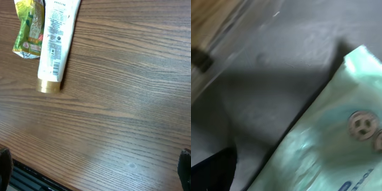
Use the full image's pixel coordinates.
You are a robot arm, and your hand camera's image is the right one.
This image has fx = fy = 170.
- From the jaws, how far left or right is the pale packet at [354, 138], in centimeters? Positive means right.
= +2.3
